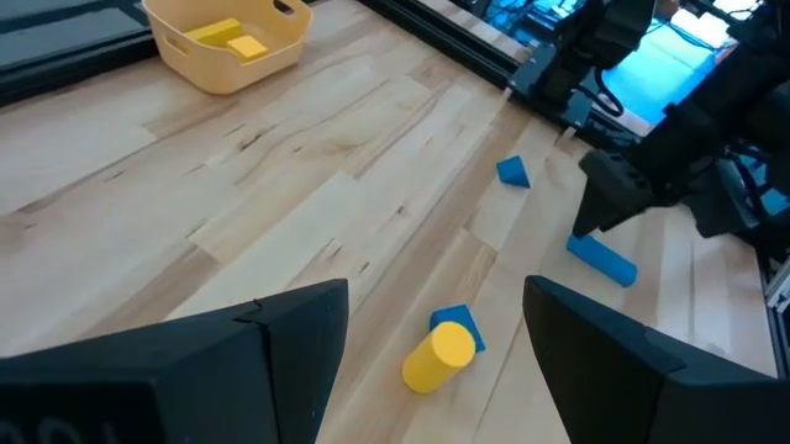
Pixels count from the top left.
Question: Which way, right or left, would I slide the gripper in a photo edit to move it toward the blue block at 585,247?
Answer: right

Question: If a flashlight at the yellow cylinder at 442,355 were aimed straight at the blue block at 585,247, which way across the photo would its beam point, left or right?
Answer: right

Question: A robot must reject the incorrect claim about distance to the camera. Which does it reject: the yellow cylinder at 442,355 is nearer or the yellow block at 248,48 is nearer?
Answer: the yellow block is nearer

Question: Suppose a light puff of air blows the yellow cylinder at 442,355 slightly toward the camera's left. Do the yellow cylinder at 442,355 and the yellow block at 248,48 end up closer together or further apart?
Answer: closer together

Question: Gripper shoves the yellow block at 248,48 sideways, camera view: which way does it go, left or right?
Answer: left

